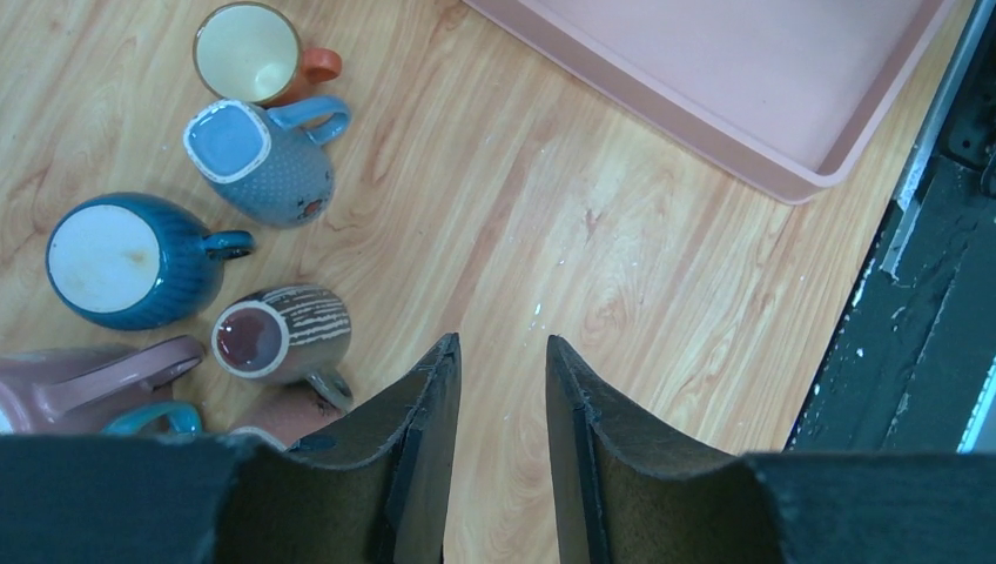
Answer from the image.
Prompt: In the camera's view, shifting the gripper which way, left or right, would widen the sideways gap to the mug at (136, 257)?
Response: right

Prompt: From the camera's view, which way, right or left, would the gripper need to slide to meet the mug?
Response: left

